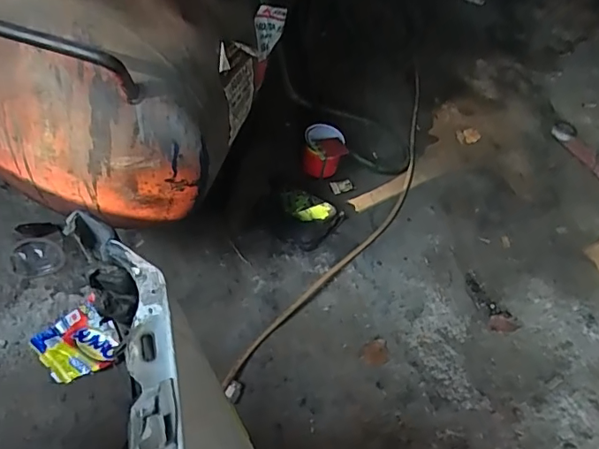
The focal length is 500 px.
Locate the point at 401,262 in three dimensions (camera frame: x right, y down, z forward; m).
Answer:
(0.167, 0.061, 0.810)

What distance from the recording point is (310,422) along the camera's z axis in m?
0.658

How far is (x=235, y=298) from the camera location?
2.502ft

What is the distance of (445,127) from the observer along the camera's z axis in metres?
1.071

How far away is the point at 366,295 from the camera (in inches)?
30.91

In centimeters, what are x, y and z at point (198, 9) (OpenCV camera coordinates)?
(-10.5, -22.3, 51.4)

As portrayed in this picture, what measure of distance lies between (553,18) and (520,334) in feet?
3.610

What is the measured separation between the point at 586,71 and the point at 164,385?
1.458 metres

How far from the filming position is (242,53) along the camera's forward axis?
0.563m

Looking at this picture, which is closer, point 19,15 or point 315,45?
point 19,15

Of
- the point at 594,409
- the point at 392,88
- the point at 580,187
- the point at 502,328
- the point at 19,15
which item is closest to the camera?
the point at 19,15

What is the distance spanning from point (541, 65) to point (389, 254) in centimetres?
82.0

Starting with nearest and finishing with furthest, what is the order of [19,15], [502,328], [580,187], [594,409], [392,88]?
[19,15] < [594,409] < [502,328] < [580,187] < [392,88]

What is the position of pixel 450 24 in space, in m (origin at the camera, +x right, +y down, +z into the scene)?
(0.411, -0.546, 1.355)

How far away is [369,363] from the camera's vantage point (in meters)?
0.720

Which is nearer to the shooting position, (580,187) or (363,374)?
(363,374)

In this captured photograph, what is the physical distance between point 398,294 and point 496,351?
0.170 meters

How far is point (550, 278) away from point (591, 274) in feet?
0.259

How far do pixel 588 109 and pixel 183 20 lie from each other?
1.083 metres

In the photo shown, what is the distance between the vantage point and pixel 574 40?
4.557 feet

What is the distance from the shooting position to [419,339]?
2.435 feet

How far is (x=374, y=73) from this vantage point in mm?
1153
